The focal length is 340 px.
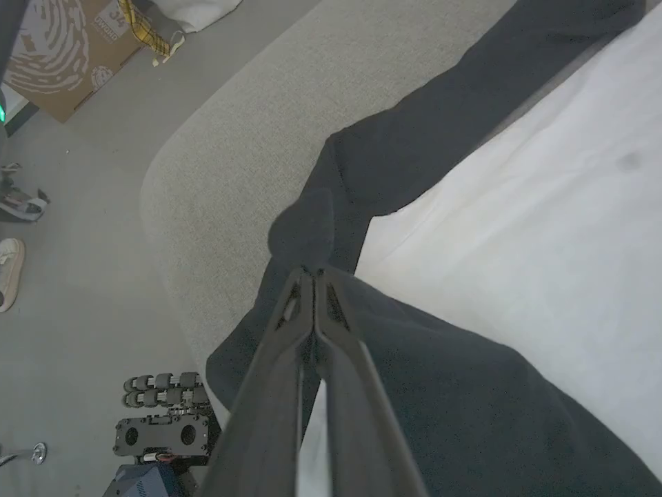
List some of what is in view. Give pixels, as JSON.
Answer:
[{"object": "shoe", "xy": [7, 266]}, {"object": "cardboard box", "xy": [65, 48]}]

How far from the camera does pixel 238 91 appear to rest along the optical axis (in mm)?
325

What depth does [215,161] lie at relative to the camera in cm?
29.7

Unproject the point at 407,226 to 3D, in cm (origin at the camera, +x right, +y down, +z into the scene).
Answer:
(4.6, -1.3, 20.9)

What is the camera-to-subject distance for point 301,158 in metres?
0.261

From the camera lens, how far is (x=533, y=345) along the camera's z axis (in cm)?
16.5

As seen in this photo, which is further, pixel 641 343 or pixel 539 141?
pixel 539 141

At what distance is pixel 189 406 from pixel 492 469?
51.4 centimetres

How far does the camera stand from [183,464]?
0.551m

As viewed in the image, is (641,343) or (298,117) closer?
(641,343)

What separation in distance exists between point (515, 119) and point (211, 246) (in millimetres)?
227

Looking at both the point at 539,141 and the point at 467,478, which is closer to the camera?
the point at 467,478

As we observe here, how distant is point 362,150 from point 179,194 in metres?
0.171

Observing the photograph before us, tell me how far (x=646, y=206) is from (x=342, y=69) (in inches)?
8.81

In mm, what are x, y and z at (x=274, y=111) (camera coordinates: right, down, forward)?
(-49, -121, 294)

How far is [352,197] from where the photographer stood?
0.231 meters

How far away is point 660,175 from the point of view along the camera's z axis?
0.177 m

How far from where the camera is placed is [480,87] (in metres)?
0.232
